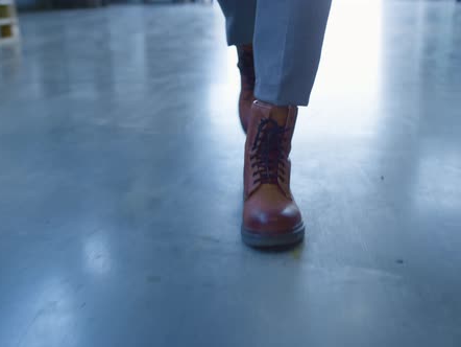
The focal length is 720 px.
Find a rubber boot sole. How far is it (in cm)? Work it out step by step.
Location: (272, 237)
Edges: (242, 239), (302, 235)
Apparent size = √((302 - 242)² + (239 - 235)²) = 60 px
True size ≈ 10.8 cm
Depth = focal length × true size / apparent size = 720 × 10.8 / 60 = 129.6 cm
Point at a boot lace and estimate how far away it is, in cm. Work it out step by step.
Location: (268, 152)
Edges: (267, 182), (270, 119)
Apparent size = √((270 - 267)² + (182 - 119)²) = 63 px
True size ≈ 12.0 cm
Depth = focal length × true size / apparent size = 720 × 12.0 / 63 = 137.1 cm
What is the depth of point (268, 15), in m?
1.29
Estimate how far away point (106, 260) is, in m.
1.23
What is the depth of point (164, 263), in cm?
122.6
